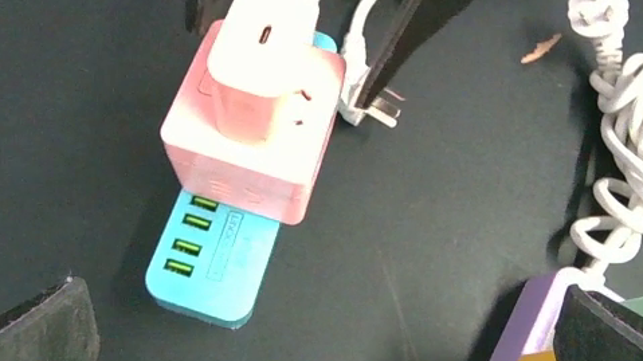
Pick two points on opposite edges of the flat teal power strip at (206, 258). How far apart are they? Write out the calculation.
Real size ≈ 4.5 cm
Edges: (159, 242), (262, 278)
Size in pixels = √((262 - 159)² + (278 - 242)²) = 109 px
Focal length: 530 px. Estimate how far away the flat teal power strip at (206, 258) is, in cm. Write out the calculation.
Distance = focal length · real size / size in pixels = 530 · 4.5 / 109 = 21.9 cm
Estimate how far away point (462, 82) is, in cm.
32.9
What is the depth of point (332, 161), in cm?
29.5
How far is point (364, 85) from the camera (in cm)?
20.3
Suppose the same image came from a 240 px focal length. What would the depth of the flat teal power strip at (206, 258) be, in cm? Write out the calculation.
Distance = focal length · real size / size in pixels = 240 · 4.5 / 109 = 9.9 cm
